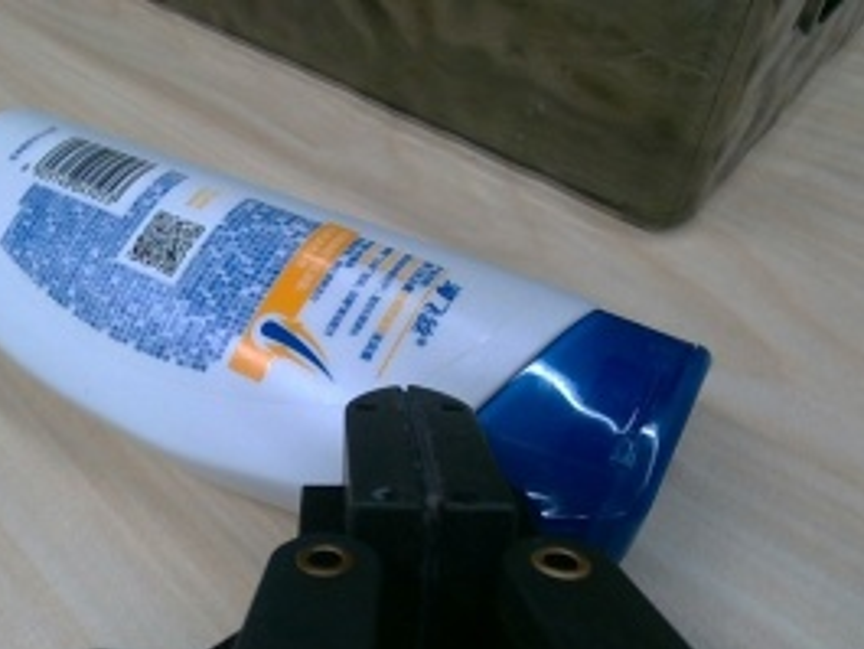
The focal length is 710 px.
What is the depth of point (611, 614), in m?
0.061
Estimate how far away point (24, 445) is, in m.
0.160
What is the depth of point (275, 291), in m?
0.131
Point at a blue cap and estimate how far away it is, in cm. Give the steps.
Pixel: (595, 422)
Edge pixels: (541, 514), (621, 321)
Apparent size = √((621 − 541)² + (514 − 321)²) = 209 px
True size ≈ 2.9 cm
Depth = focal length × true size / apparent size = 710 × 2.9 / 209 = 9.9 cm
